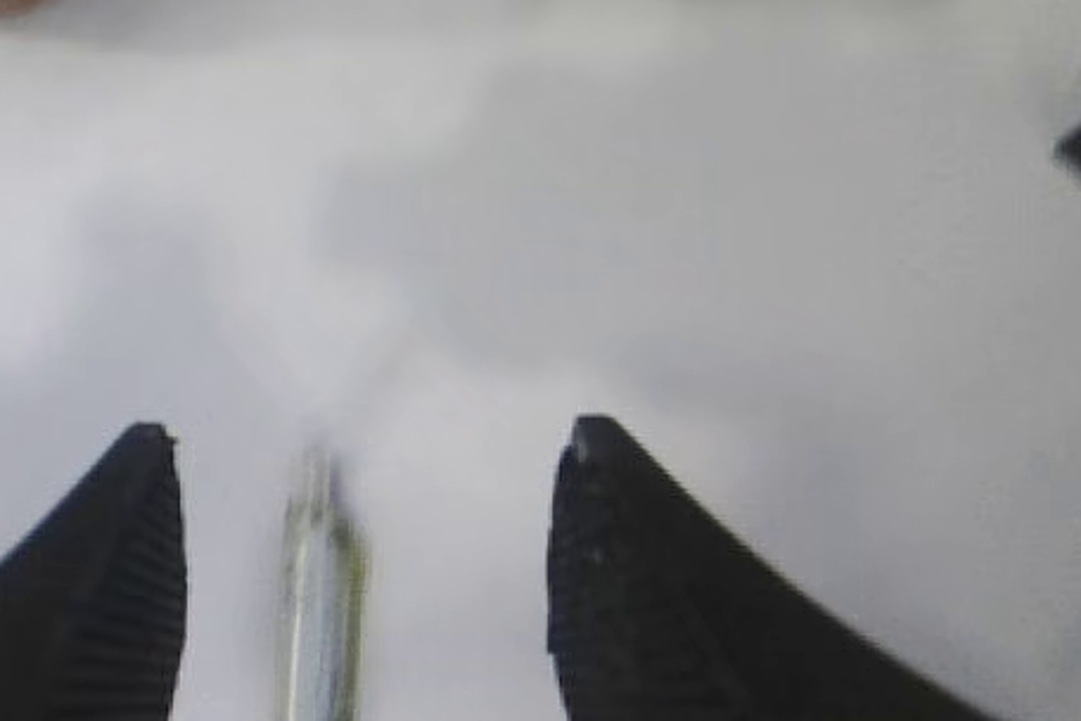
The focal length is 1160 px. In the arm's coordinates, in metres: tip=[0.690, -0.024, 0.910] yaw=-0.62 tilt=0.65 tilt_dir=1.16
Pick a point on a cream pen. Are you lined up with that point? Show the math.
Cream pen: pixel (316, 634)
Going straight down, the gripper lands at: (439, 454)
Error right in the picture ≈ -0.023 m
Error up in the picture ≈ -0.033 m
Picture right, in the arm's axes = (cos(yaw), sin(yaw)) = (cos(-0.62), sin(-0.62)) = (0.814, -0.581)
Picture up, in the arm's axes = (-sin(yaw), cos(yaw)) = (0.581, 0.814)
Move = error right × picture right + error up × picture up = -0.023 × (0.814, -0.581) + (-0.033) × (0.581, 0.814) = (-0.038, -0.013) m
New position = tip + move = (0.690, -0.024) + (-0.038, -0.013) = (0.652, -0.037) m
Length of the move = √((-0.038)² + (-0.013)²) = 0.040 m
Lined up (within 0.02 m)? 0.040 ≥ 0.02, so no
